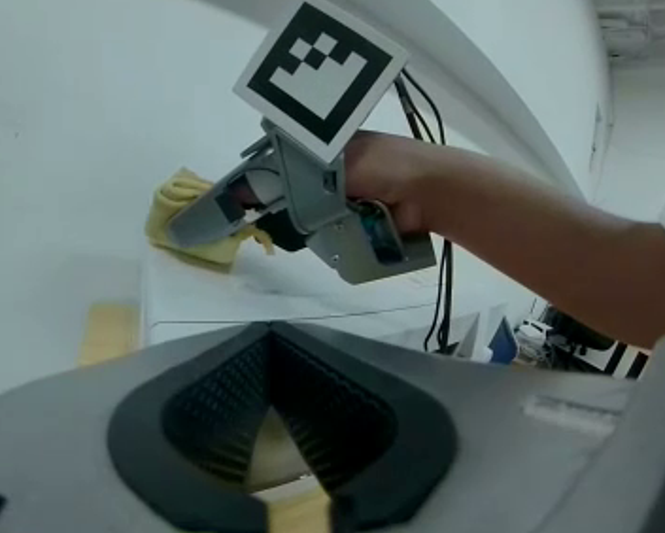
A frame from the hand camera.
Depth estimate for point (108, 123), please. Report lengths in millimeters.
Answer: It's 332 mm away.
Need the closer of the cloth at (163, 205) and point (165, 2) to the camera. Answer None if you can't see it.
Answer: The cloth at (163, 205) is closest.
